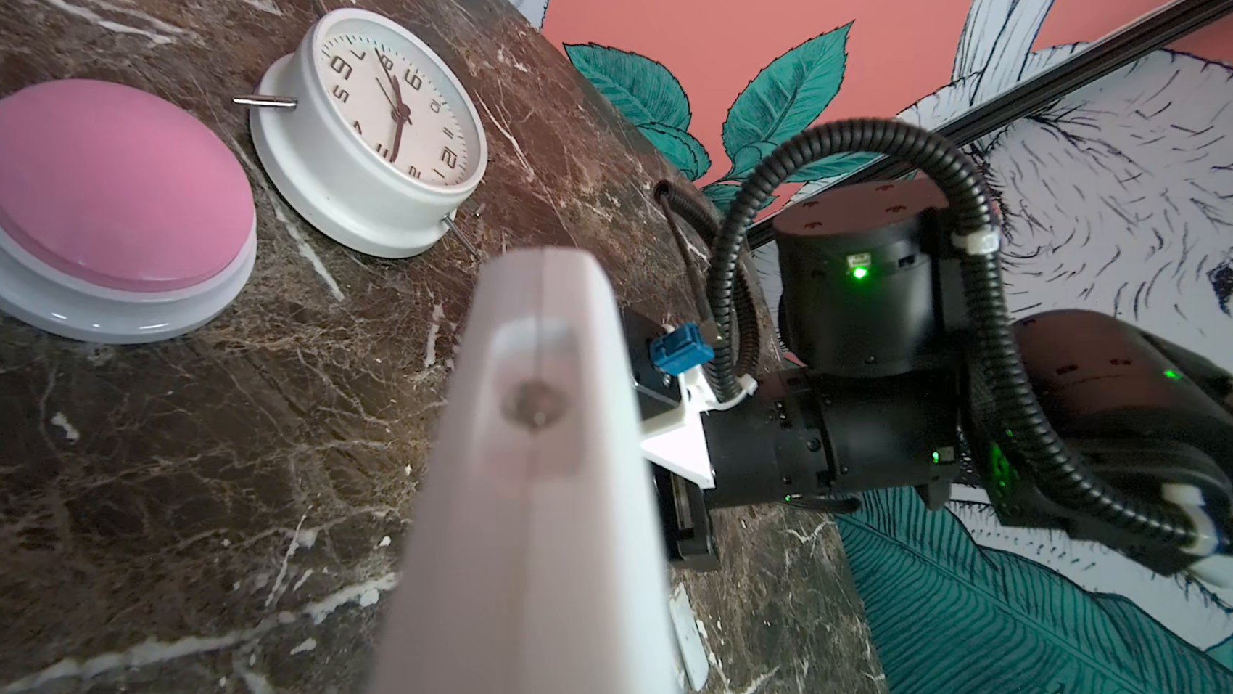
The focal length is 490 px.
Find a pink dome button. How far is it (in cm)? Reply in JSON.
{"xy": [113, 187], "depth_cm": 15.6}
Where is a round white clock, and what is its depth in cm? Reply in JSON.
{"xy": [374, 157], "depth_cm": 21.6}
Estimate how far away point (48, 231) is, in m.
0.142
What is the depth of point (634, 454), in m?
0.070
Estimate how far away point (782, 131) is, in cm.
76.6
